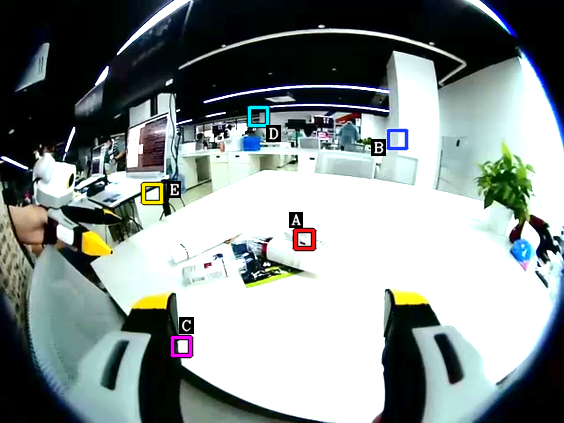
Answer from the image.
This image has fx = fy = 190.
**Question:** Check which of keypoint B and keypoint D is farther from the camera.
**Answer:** keypoint D

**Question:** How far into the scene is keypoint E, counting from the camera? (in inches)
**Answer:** 68.1 inches

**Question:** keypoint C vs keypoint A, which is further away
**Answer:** keypoint A

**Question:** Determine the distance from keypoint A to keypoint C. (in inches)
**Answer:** 12.3 inches

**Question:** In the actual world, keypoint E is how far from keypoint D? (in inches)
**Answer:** 169.2 inches

